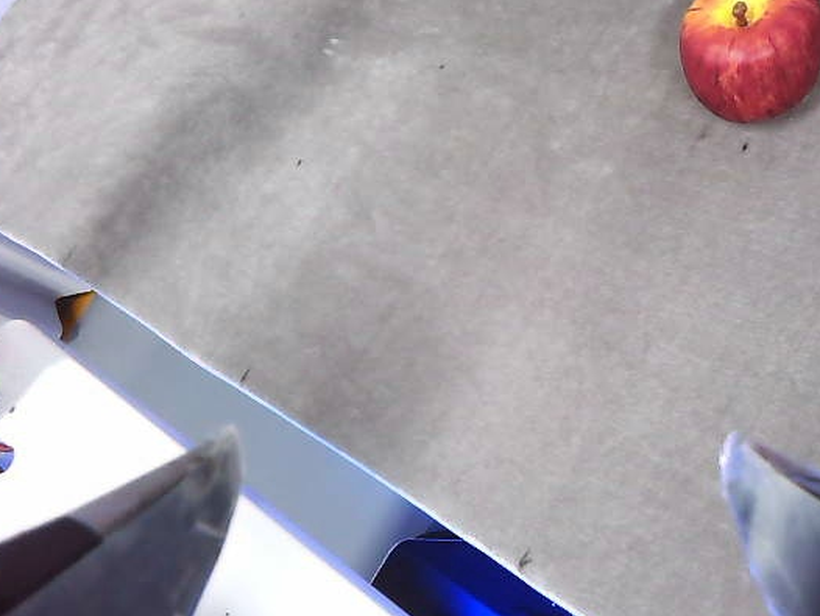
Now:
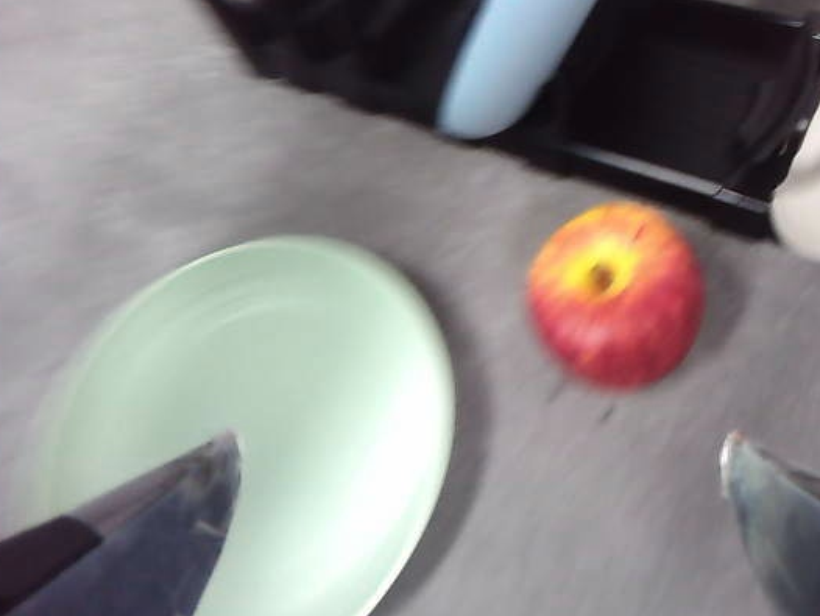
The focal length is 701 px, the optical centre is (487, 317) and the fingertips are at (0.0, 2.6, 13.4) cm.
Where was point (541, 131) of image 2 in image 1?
out of view
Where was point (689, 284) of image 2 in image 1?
[814, 8]
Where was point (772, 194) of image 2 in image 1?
out of view
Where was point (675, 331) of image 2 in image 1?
[801, 45]
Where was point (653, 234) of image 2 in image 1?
out of view
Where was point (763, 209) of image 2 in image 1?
out of view
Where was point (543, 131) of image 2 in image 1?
out of view
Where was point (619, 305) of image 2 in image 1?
[755, 28]
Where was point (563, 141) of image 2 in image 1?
out of view
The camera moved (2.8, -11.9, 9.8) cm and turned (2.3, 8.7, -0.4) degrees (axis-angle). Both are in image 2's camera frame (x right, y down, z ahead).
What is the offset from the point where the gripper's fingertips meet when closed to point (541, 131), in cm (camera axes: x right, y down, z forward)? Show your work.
Same point in image 1: out of view, so can't triangulate
Estimated depth ≈ 34.9 cm
Right of the camera = (x - centre x) * depth / focal length = (541 - 487) * 34.9 / 701 = 2.7 cm
Down from the camera = (y - centre y) * depth / focal length = (131 - 317) * 34.9 / 701 = -9.3 cm
Offset = (right, down, depth) - fingertips = (2.7, -9.3, 34.9) - (0.0, 2.6, 13.4) = (2.7, -11.9, 21.5) cm
Between the fingers? no
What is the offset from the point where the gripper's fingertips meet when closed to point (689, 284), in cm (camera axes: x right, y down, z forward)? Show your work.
Same point in image 1: (814, 8)
Lens distortion: small
Without the rotation = (814, 8) rotated by (-2.3, -8.7, 0.4) degrees = (690, 59)
Disparity in y = 59 - 284 = -225 px
Pixels from centre = 59 - 317 = -258 px
Depth = (focal length * move down - pixels from centre * move ahead) / disparity = (701 * (-11.9) - (-258) * 9.8) / (-225) = (-8341.9 - (-2528.4)) / (-225) = -5813.5 / (-225) = 25.8 cm
Right of the camera = (x - centre x) * depth / focal length = (689 - 487) * 25.8 / 701 = 7.4 cm
Down from the camera = (y - centre y) * depth / focal length = (284 - 317) * 25.8 / 701 = -1.2 cm
Offset = (right, down, depth) - fingertips = (7.4, -1.2, 25.8) - (0.0, 2.6, 13.4) = (7.4, -3.8, 12.4) cm
Between the fingers? no
